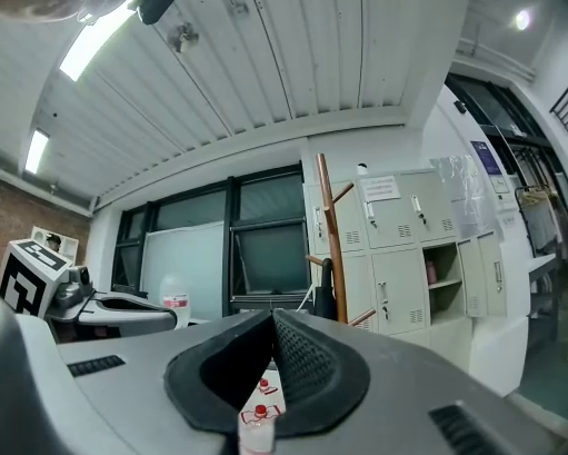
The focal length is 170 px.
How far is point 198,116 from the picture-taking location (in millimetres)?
1488

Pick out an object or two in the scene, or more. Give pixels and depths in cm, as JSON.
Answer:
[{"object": "stand", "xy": [330, 235], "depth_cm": 51.5}]

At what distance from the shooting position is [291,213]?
5.765 feet

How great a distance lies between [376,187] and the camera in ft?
3.043

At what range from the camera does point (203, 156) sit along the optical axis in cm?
188.3

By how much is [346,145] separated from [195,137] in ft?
5.732

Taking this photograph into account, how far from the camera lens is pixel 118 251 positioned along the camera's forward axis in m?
2.361

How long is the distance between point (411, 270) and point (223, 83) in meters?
2.015

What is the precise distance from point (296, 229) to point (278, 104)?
52.44 inches

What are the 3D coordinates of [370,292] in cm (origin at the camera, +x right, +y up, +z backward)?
(44.4, -32.7, -78.2)

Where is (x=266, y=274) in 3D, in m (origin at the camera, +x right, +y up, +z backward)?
(-0.195, -0.522, -1.827)

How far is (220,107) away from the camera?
143.9 cm

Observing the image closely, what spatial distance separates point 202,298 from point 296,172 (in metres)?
1.902

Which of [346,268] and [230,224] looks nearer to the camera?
[346,268]

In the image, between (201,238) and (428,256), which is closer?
(428,256)

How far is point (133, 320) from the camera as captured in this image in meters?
0.117

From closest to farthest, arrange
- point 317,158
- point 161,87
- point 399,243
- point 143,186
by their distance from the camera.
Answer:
1. point 317,158
2. point 399,243
3. point 161,87
4. point 143,186

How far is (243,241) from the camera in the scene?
6.209ft
